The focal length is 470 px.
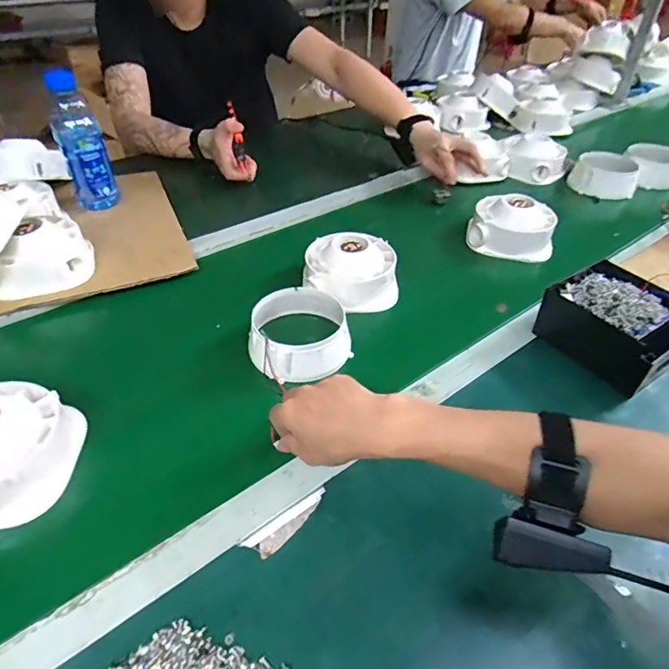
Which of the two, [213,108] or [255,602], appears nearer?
[255,602]

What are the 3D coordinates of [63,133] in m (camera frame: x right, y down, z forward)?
(-0.429, -0.318, 0.737)

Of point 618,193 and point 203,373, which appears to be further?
point 618,193

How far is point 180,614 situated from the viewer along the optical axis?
0.35 metres

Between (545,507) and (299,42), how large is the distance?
1.11 m

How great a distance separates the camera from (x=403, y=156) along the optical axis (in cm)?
99.2

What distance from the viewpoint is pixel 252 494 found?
43.2 centimetres

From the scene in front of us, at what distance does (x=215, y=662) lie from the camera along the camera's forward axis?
329 mm

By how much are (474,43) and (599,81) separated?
0.64m

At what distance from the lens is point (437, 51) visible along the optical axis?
176.5cm

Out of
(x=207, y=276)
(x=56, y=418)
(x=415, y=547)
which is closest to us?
(x=415, y=547)

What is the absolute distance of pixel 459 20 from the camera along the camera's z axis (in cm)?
171.4

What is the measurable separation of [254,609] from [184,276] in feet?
1.54

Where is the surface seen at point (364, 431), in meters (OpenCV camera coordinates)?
(0.023, 0.075, 0.358)

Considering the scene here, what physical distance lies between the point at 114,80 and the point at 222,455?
0.88 metres

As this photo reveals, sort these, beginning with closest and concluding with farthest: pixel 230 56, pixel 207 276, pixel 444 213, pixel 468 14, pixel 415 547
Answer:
1. pixel 415 547
2. pixel 207 276
3. pixel 444 213
4. pixel 230 56
5. pixel 468 14

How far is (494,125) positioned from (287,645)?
1288mm

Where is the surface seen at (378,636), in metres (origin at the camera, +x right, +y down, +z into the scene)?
(0.034, 0.234, 0.361)

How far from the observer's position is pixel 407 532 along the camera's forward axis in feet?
1.35

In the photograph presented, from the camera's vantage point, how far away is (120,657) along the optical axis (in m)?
0.33

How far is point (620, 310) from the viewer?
1.764ft

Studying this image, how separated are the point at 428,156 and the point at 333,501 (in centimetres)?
72.2

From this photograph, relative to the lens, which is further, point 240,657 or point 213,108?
point 213,108
